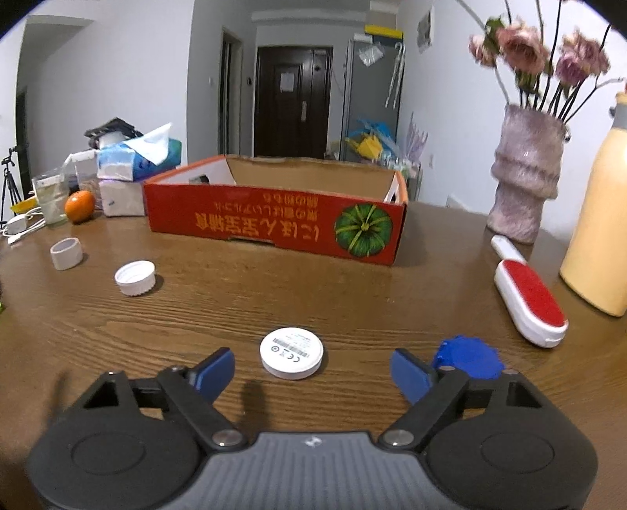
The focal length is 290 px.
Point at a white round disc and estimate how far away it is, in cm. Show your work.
Pixel: (292, 352)
Edges: (259, 353), (323, 353)
Size in pixels = 323 - 259 = 64 px
Actual size ≈ 4.1 cm
Distance = focal length · actual size / size in pixels = 290 · 4.1 / 64 = 18.6 cm
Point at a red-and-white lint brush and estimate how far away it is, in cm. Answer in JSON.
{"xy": [529, 290], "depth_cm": 22.8}
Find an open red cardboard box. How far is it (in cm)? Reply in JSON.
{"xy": [274, 220], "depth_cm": 30.8}
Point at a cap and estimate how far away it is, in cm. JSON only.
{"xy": [135, 277], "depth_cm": 23.1}
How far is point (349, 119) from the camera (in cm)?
255.9
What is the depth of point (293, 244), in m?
0.32
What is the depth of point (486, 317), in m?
0.24
